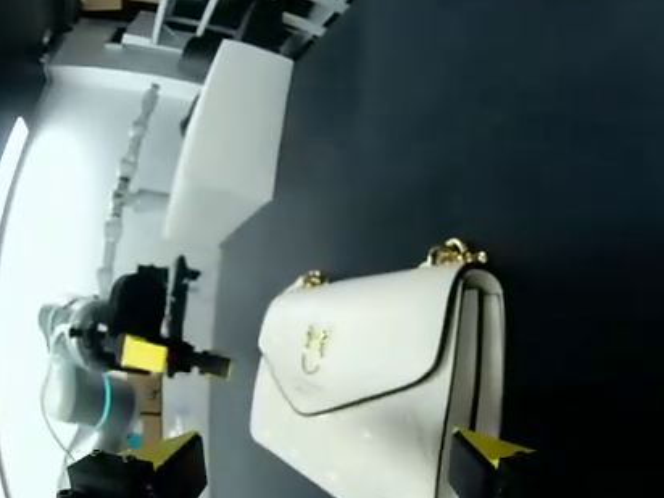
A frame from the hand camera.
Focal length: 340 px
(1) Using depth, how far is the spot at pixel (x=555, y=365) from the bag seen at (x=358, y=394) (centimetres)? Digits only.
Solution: 10.2
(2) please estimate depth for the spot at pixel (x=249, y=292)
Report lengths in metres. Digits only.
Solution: 0.534
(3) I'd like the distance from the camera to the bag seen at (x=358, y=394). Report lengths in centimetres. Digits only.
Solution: 16.4
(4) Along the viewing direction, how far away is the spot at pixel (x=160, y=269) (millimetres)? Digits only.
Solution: 1913
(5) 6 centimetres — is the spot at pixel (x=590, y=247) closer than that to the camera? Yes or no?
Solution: No
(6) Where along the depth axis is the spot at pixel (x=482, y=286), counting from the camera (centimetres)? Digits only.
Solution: 16.0
